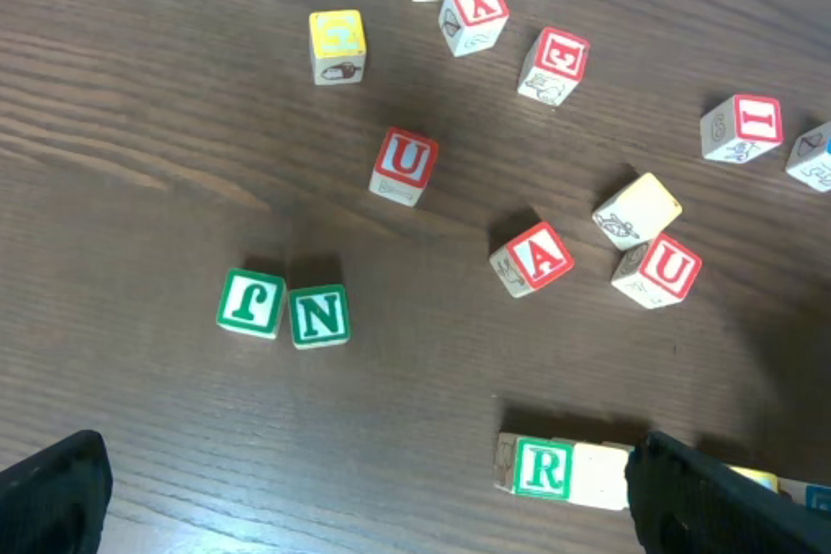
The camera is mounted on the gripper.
Which way should the green-faced cube at <252, 293> slide to reach the farther side edge of the photo, right or left?
right
If the green-faced cube at <252, 293> were slid sideways to the farther side edge of the photo, which edge would it reach, right or left?
right
